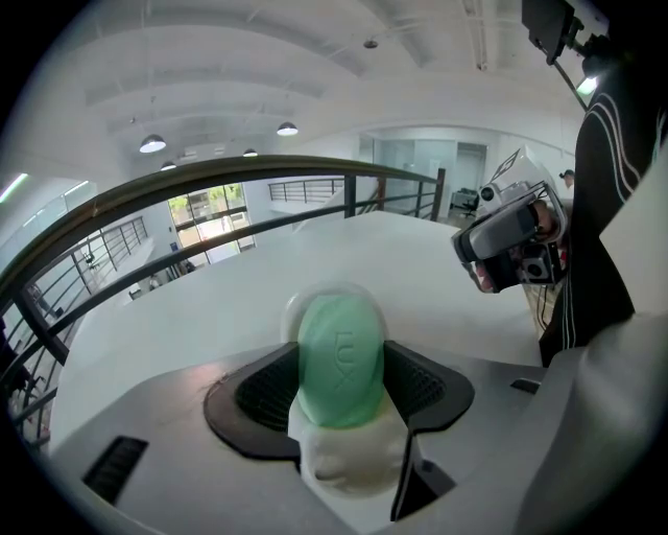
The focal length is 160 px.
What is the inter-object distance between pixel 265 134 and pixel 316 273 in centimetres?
905.7

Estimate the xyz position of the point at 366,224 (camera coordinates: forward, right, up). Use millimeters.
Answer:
(746, 147, 209)

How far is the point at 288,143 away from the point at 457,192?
7.929 m

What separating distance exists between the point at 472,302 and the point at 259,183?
1004.5cm

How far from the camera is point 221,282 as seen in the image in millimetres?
325

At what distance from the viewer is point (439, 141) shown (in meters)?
4.297

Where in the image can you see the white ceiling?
[313, 63]

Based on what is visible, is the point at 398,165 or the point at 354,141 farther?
the point at 398,165

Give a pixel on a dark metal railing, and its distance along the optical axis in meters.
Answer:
[252,163], 0.479 meters

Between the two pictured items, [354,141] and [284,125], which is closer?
[284,125]

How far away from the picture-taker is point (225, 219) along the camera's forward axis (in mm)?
6876

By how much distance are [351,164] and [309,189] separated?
696.8 cm

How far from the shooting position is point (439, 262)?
1.323ft

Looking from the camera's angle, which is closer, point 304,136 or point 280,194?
point 304,136

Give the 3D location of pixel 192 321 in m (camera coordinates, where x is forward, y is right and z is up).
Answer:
(0.215, -0.256, -0.097)

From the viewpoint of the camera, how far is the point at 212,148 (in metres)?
4.512

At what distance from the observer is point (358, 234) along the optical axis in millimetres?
617

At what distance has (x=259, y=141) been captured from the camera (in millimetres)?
6149

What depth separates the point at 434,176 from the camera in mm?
5056
